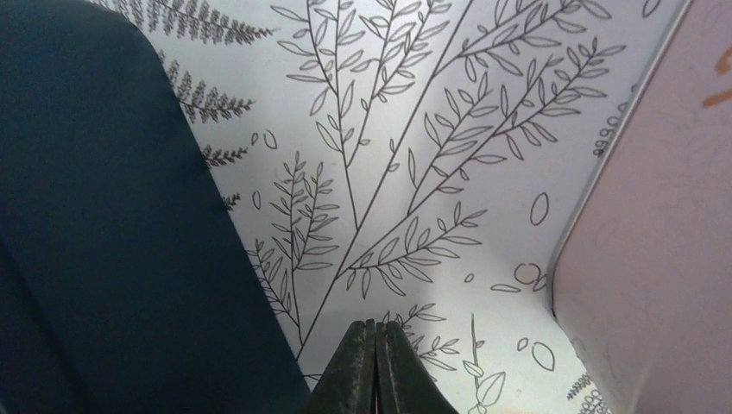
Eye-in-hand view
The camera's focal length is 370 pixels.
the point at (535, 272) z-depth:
9.2 cm
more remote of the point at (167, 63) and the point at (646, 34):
The point at (167, 63)
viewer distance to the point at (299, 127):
9.5 cm
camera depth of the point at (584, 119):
8.2 cm
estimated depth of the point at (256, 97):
9.5 cm
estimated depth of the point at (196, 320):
8.1 cm
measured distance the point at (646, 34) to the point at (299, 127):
7.8 cm
